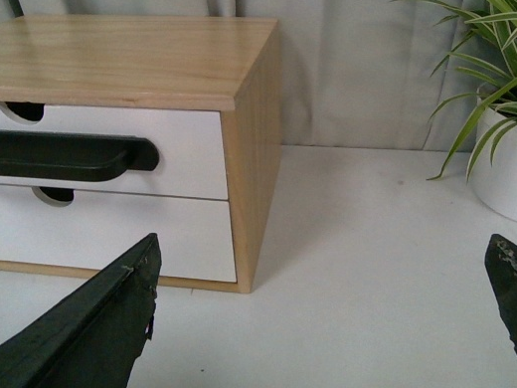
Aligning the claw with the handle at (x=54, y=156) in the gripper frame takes 18.0cm left and 8.0cm down.
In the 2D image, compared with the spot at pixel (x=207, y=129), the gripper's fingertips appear lower.
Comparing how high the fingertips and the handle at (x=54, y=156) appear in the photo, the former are lower.
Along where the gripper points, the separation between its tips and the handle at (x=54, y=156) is 17.8cm.
